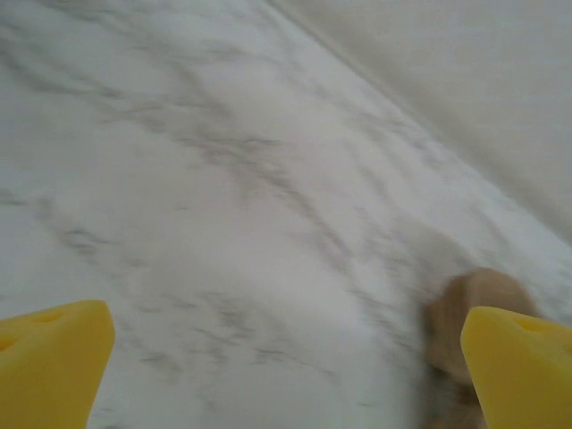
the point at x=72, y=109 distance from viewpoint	0.250 metres
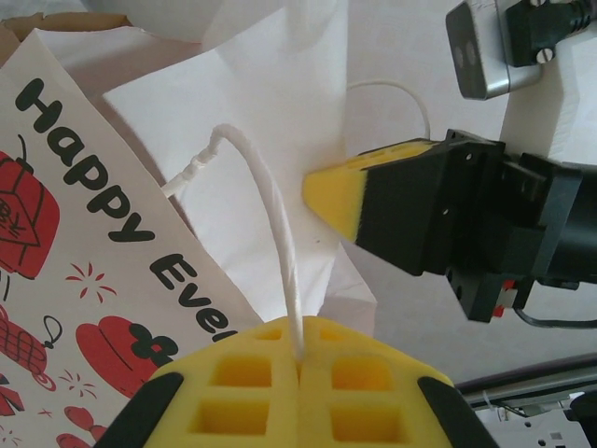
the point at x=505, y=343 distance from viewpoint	0.650 metres
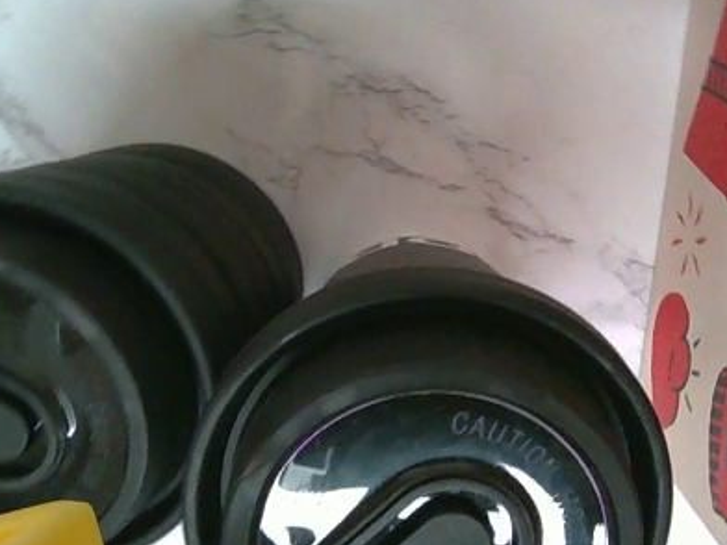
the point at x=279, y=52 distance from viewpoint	0.220 metres
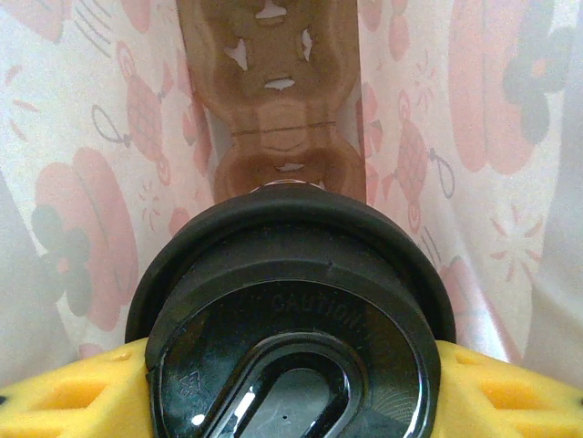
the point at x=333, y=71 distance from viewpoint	0.240 metres
